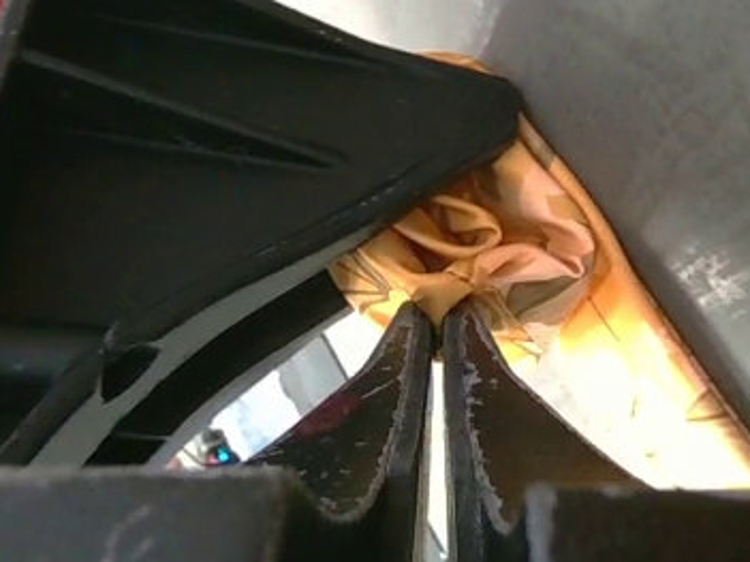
How deep is the fabric at 516,238 relative to the fingertips, in the gripper's pointing direction in millimetres? Write numbers in words. Answer: Eleven millimetres
teleop check: sideways distance from claw to the fabric at 516,238 in millimetres? Write numbers in words. Answer: Right by fourteen millimetres
